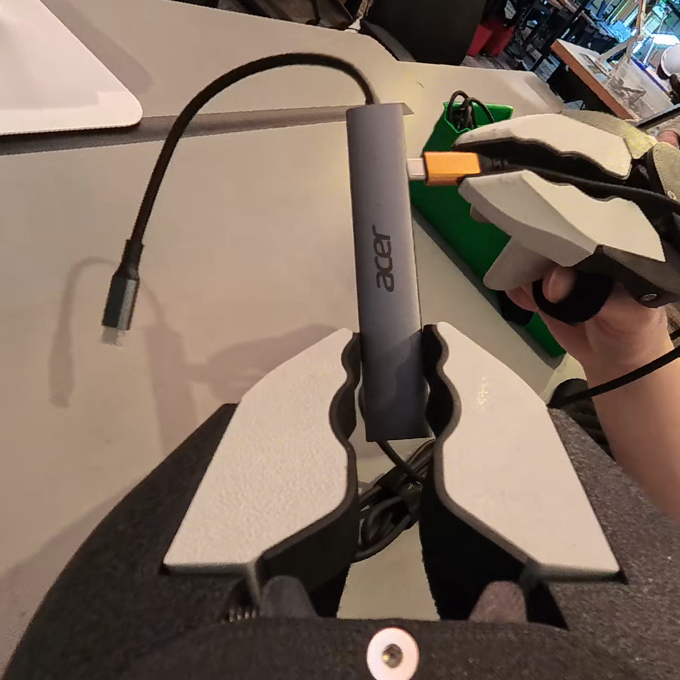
Please tell me the depth of the surface at [293, 551] as seen from the camera. Report lengths in inches.
2.6 inches.
Range to the hub located at [384, 238] in inches?
5.7 inches.
Let me know the depth of the orange usb-c plug located at [450, 168]. Report lengths in inches.
6.0 inches.
If I'm looking through this camera, how far away is the surface at [73, 636] in inches?
2.3 inches.
Can you measure the surface at [296, 164] to the orange usb-c plug located at [450, 168] in inches?
11.8 inches.
Is the surface at [316, 214] in excess of 23 inches from the lens? True or false?
False.
The surface at [243, 107] is how far from the surface at [25, 310] in inches?
11.6 inches.
